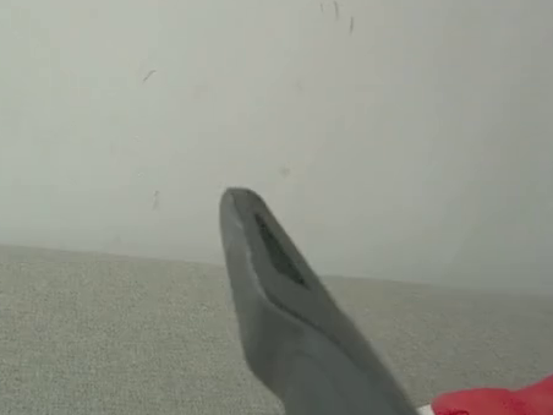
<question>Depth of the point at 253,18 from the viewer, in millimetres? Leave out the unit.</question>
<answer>543</answer>
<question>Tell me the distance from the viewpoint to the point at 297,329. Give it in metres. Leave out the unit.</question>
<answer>0.080</answer>
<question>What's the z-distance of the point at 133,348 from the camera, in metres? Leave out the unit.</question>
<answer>0.356</answer>
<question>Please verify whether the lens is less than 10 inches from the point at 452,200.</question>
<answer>nope</answer>
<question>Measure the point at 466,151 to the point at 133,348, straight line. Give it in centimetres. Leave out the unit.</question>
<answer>43.8</answer>
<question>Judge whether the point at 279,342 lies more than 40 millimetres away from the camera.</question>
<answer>yep</answer>
